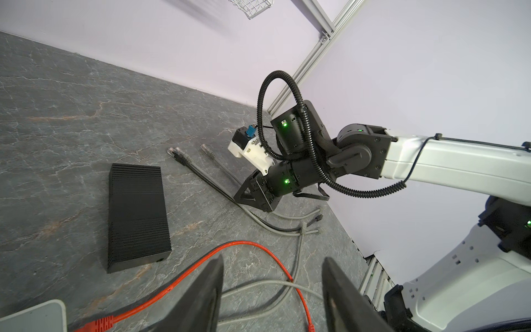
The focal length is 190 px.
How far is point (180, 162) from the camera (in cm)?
39.1
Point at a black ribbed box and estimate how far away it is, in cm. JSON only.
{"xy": [139, 232], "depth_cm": 24.8}
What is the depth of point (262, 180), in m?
0.334
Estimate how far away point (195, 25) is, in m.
0.498
